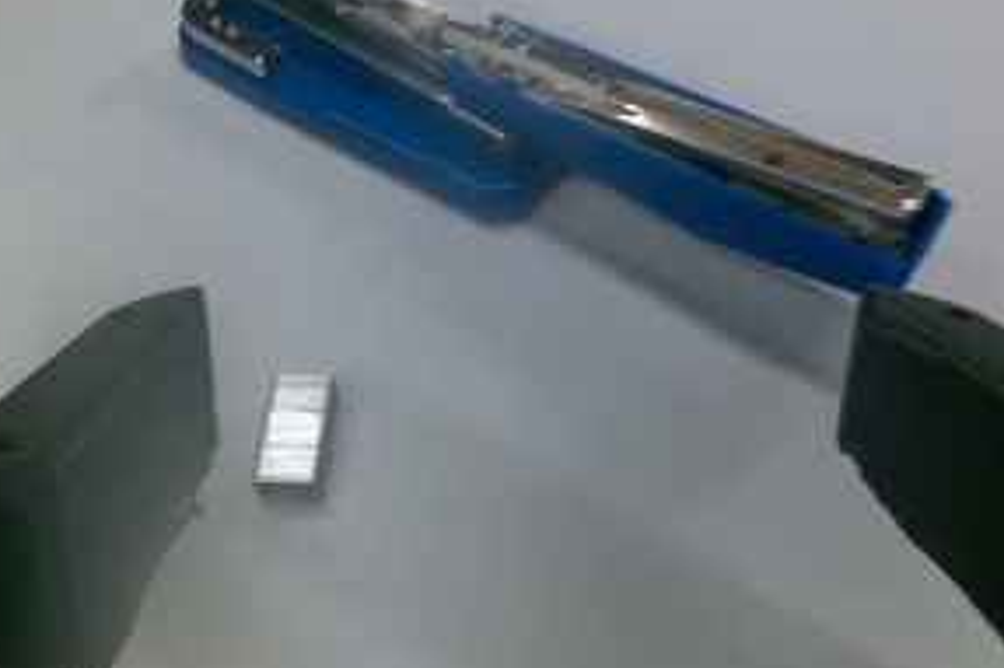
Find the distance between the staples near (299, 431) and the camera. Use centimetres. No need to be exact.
That's 15 centimetres.

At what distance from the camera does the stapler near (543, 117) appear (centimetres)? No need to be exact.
The stapler near (543, 117) sits about 17 centimetres away.

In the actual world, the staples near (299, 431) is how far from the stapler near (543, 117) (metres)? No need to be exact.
I'd say 0.09 metres.

